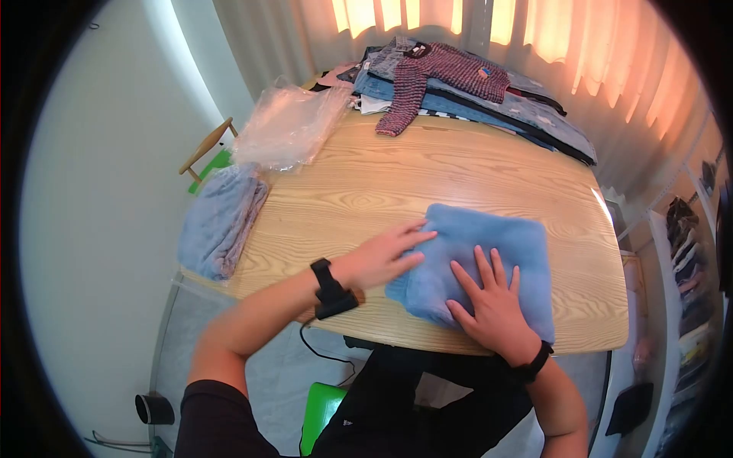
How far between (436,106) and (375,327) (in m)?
0.68

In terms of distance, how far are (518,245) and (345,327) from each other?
1.085 feet

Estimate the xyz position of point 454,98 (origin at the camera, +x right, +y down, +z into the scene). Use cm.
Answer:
(24.6, -45.5, 63.7)

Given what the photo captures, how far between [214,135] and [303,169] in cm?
79.1

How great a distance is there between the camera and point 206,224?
0.44m

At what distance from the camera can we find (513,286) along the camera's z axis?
0.33 m

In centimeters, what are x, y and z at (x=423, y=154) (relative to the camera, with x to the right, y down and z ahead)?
(11.4, -21.5, 57.1)

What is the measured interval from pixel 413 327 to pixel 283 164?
1.644 feet

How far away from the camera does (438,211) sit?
1.277ft

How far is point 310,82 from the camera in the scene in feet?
3.22

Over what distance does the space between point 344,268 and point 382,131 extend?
0.46 metres

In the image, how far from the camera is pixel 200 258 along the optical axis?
41.5 centimetres

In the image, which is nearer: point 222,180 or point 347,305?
point 347,305

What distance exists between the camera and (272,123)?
625 mm

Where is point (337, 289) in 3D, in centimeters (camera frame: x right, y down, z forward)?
(-5.8, 7.2, 32.1)

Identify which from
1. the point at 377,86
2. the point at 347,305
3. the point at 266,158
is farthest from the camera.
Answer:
the point at 377,86

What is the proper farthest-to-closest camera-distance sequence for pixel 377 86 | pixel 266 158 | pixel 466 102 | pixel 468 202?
1. pixel 377 86
2. pixel 466 102
3. pixel 266 158
4. pixel 468 202

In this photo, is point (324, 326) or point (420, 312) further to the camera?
point (324, 326)

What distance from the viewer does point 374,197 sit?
1.685 feet

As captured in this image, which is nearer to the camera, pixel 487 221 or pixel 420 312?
pixel 420 312

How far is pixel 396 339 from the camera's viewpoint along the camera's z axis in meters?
0.37

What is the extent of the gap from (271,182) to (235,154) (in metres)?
0.18

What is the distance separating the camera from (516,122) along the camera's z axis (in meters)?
0.58
